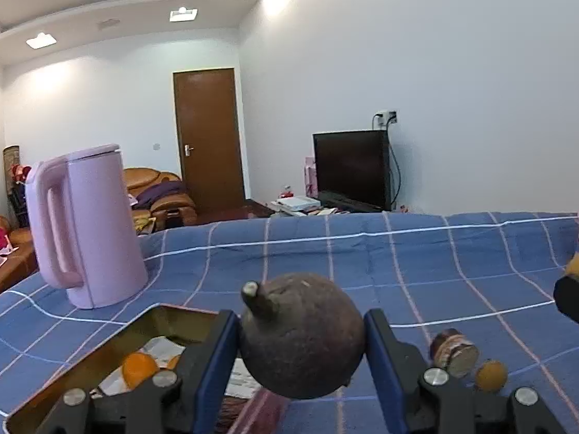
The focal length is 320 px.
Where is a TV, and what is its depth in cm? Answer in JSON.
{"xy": [350, 161], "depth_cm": 186.8}
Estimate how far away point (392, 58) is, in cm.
151.3
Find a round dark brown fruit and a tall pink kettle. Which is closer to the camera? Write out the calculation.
Round dark brown fruit: pixel (302, 336), depth ≈ 9.7 cm
Tall pink kettle: pixel (86, 243), depth ≈ 34.6 cm
Comparison: 9.7 < 34.6
Closer: round dark brown fruit
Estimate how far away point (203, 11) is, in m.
3.132
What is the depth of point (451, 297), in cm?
33.7
